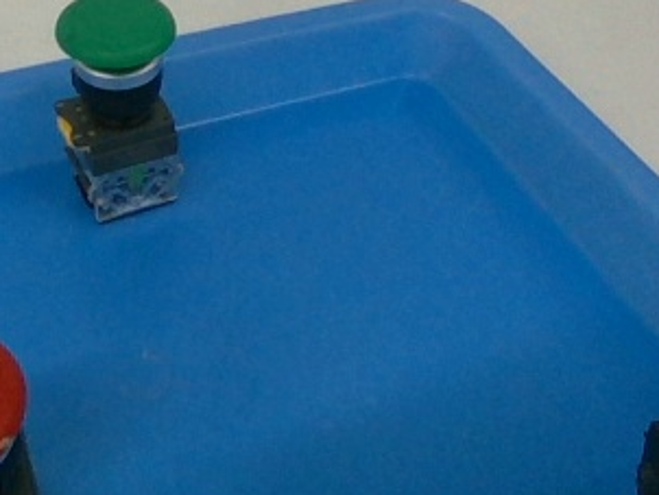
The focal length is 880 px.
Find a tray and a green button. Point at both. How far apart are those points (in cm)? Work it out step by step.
Tray: at (348, 389), depth ≈ 27.9 cm
Green button: at (114, 33), depth ≈ 27.3 cm
Gap across the image ≈ 13.4 cm
Depth gap = 27.9 - 27.3 = 0.6 cm
Distance = √(gap across the image² + depth gap²) = √(13.4² + 0.6²) = 13.4 cm
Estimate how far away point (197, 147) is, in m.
0.350
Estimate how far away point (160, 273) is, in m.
0.308
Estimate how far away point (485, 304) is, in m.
0.305
